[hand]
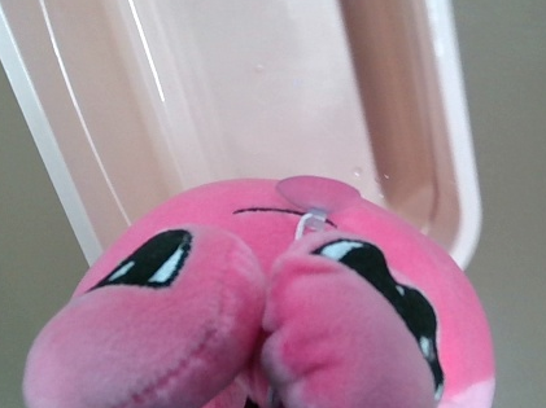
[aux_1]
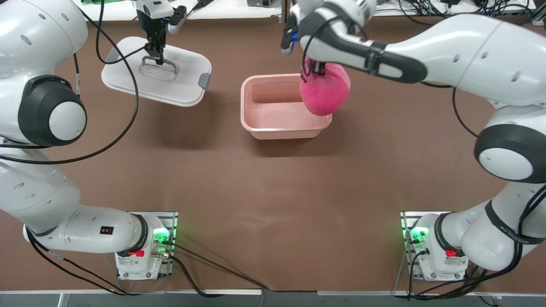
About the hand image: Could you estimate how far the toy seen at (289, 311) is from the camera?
about 11.6 cm
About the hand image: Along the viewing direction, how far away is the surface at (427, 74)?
about 30.9 cm
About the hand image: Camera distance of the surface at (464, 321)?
about 17.3 cm
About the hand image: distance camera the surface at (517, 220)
about 43.3 cm
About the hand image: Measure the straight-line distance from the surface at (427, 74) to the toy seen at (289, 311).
about 23.8 cm
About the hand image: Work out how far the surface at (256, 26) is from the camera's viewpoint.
about 40.6 cm
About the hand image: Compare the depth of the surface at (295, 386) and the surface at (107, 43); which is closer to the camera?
the surface at (295, 386)
